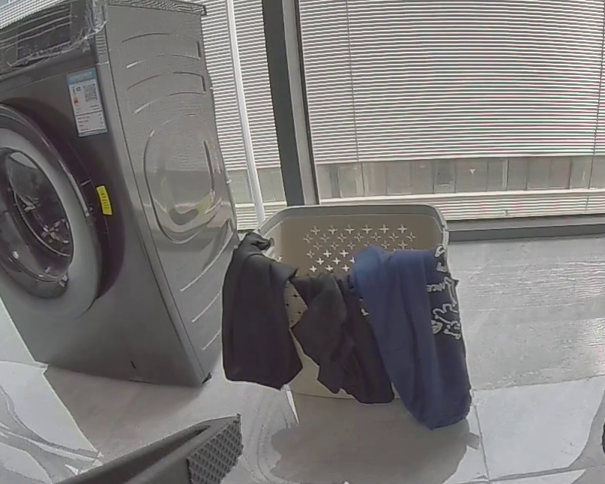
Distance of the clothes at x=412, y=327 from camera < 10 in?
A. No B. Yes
A.
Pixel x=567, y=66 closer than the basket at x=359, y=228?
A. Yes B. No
B.
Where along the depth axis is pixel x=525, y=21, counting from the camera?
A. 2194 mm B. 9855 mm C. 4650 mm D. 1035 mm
D.
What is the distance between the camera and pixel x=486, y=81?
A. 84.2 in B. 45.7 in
B.
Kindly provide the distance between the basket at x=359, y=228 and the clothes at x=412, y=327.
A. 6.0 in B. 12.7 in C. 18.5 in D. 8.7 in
B.
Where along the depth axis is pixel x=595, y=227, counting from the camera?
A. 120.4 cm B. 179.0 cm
A.
